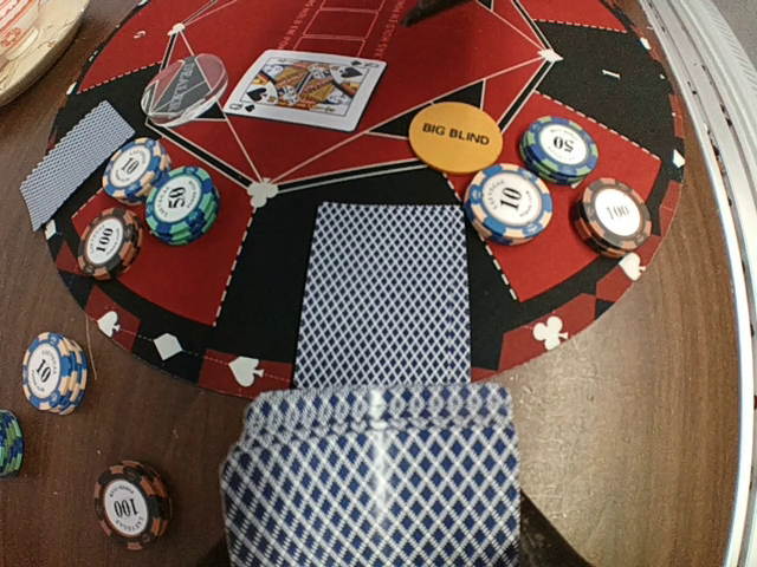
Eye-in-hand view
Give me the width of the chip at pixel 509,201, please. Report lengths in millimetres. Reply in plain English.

It measures about 39 millimeters.

